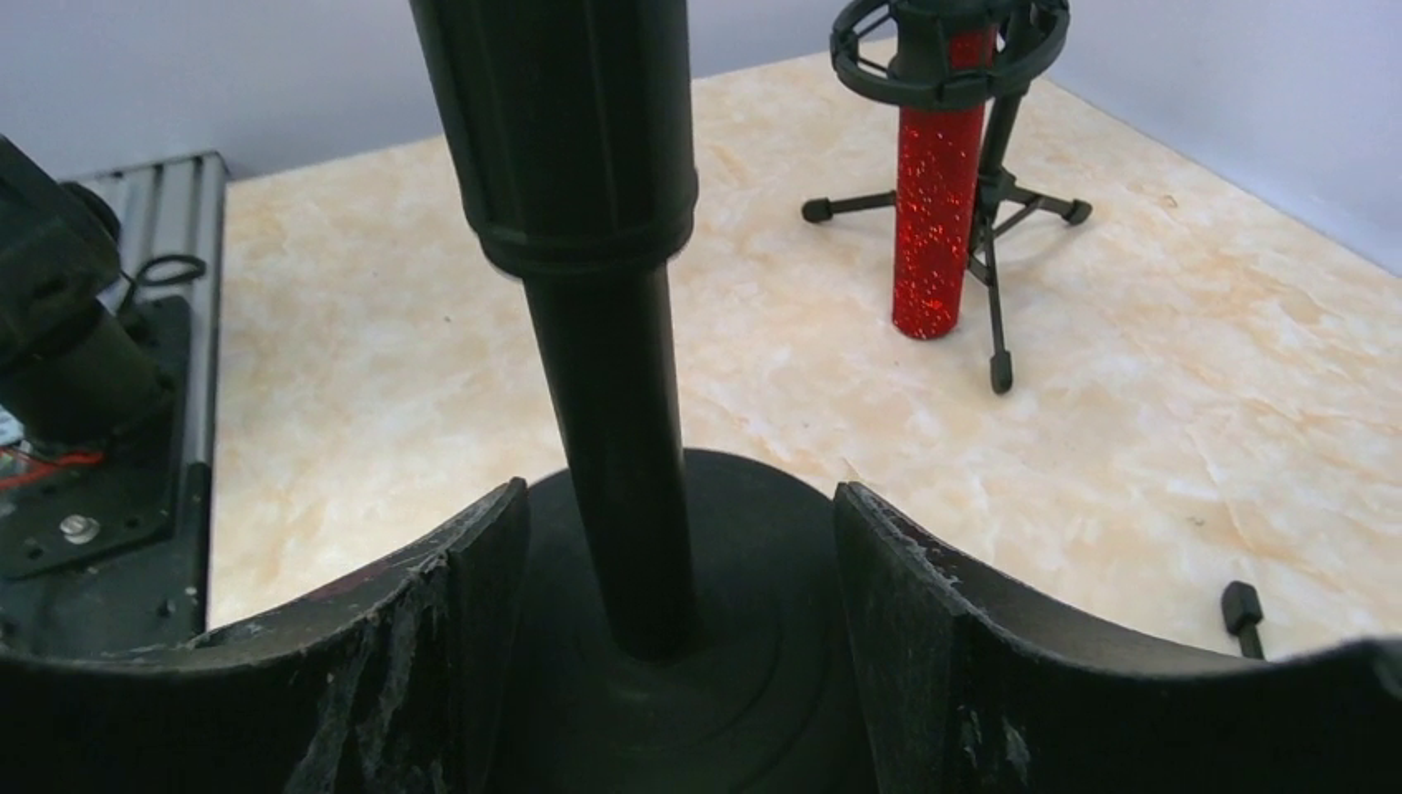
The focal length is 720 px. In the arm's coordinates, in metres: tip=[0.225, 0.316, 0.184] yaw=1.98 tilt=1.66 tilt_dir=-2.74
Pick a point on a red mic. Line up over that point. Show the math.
Red mic: at (941, 133)
Where the gripper would land: (683, 520)
Gap right in the image ≈ 0.117 m
Gap up in the image ≈ 0.228 m
Image right, in the arm's axes = (cos(yaw), sin(yaw)) = (cos(1.98), sin(1.98)) = (-0.398, 0.917)
Image up, in the arm's axes = (-sin(yaw), cos(yaw)) = (-0.917, -0.398)
Move = gap right × image right + gap up × image up = 0.117 × (-0.398, 0.917) + 0.228 × (-0.917, -0.398) = (-0.256, 0.017) m
New position = tip + move = (0.225, 0.316) + (-0.256, 0.017) = (-0.031, 0.333) m
Distance to move = √((-0.256)² + 0.017²) = 0.257 m
Lined up already (within 0.02 m)? 0.257 ≥ 0.02, so no
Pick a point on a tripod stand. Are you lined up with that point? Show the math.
Tripod stand: at (1001, 189)
Where the gripper would land: (683, 520)
Gap right in the image ≈ 0.182 m
Gap up in the image ≈ 0.293 m
Image right, in the arm's axes = (cos(yaw), sin(yaw)) = (cos(1.98), sin(1.98)) = (-0.398, 0.917)
Image up, in the arm's axes = (-sin(yaw), cos(yaw)) = (-0.917, -0.398)
Move = gap right × image right + gap up × image up = 0.182 × (-0.398, 0.917) + 0.293 × (-0.917, -0.398) = (-0.341, 0.050) m
New position = tip + move = (0.225, 0.316) + (-0.341, 0.050) = (-0.116, 0.366) m
Distance to move = √((-0.341)² + 0.050²) = 0.345 m
Lined up (within 0.02 m)? 0.345 ≥ 0.02, so no
